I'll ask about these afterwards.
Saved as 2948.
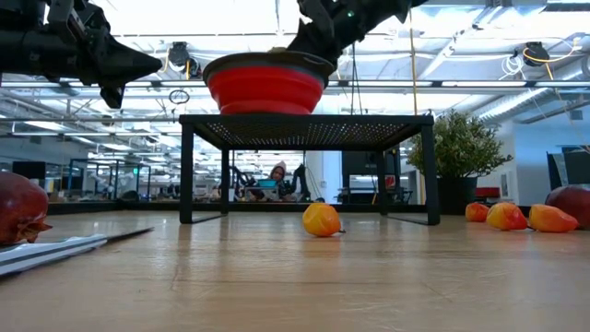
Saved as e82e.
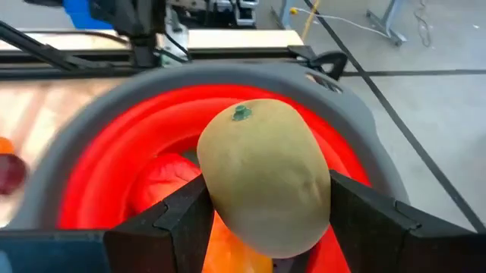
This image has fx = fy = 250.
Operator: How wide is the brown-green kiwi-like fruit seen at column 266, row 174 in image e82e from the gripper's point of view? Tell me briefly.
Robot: About 1.6 inches.
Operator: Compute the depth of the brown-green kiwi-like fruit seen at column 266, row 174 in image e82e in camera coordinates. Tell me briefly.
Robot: Depth: 2.9 inches.
